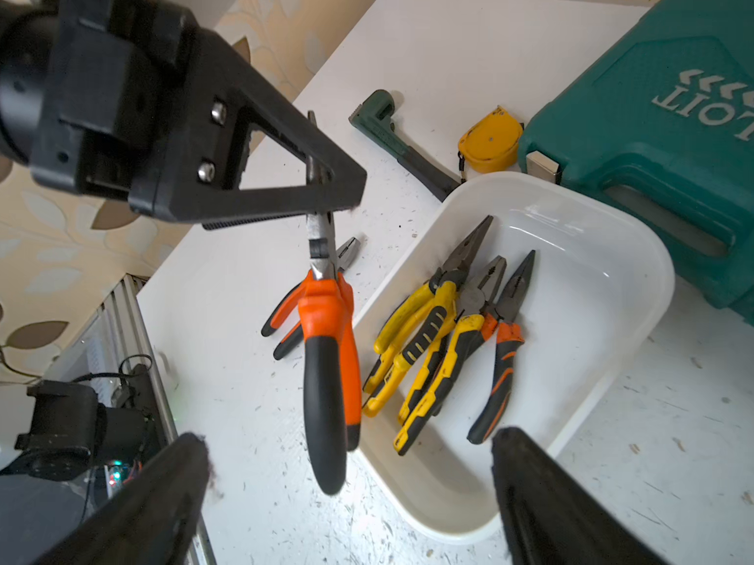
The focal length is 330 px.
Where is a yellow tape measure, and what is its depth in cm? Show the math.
Position in the image: (489, 139)
Edges: (476, 123), (513, 165)
Apparent size = √((513 - 476)² + (165 - 123)²) = 56 px
Actual size ≈ 5.8 cm
Distance = focal length · actual size / apparent size = 330 · 5.8 / 56 = 34.2 cm
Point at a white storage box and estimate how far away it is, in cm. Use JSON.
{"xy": [578, 262], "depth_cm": 27.9}
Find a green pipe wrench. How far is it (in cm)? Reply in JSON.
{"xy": [396, 145], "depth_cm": 41.0}
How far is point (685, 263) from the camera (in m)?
0.219
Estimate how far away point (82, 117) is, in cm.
10.6
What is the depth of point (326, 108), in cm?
52.7
